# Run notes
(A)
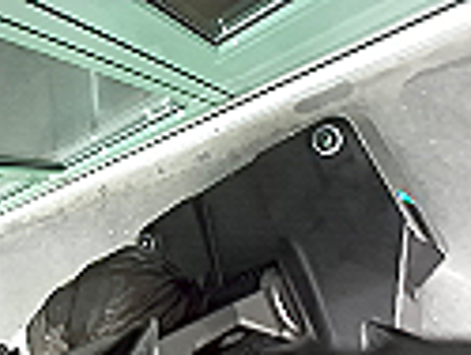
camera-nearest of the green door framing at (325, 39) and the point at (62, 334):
point at (62, 334)
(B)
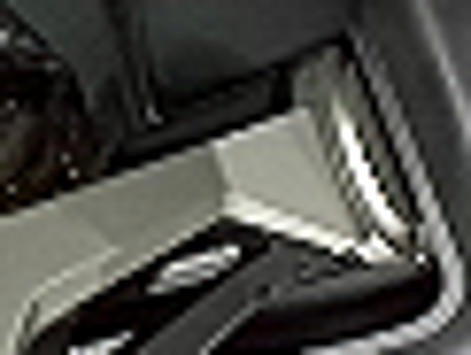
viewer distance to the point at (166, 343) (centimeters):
24.3
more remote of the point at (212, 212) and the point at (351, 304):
point at (351, 304)
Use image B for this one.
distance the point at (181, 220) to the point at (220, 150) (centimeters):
4.2
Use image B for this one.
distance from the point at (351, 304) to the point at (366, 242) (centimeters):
9.7
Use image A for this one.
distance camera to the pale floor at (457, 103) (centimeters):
77.6
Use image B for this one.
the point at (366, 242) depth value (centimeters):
34.5
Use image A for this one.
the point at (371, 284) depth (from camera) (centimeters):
60.8
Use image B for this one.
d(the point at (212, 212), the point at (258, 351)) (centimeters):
20.4
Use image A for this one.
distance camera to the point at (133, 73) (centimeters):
78.8
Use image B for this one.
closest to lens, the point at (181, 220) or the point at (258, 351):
point at (181, 220)
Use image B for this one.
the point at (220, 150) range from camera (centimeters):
28.2
